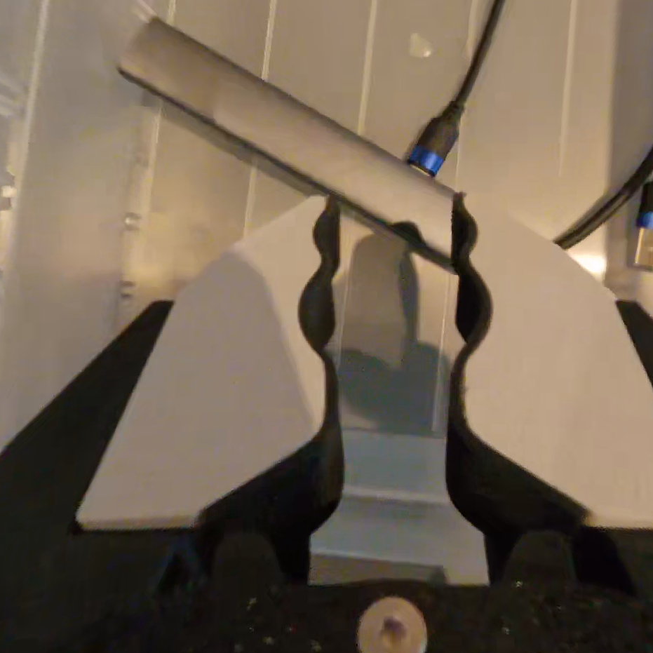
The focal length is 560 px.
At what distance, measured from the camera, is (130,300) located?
20.0 centimetres

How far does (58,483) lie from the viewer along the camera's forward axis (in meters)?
0.07

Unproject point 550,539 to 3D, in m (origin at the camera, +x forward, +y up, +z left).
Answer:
(0.060, -0.022, -0.024)

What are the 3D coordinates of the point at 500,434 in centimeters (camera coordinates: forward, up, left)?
(7.1, -1.3, -2.3)

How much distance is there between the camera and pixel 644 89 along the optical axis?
0.560 feet

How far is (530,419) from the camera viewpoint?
7.2 cm

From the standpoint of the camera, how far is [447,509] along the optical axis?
7.46 inches

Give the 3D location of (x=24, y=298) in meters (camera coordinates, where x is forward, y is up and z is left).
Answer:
(0.160, 0.009, 0.077)

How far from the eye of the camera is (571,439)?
0.227 feet

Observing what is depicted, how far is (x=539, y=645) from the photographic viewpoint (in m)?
0.05

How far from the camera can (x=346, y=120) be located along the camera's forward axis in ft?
0.61

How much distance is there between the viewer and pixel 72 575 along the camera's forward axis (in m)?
0.07
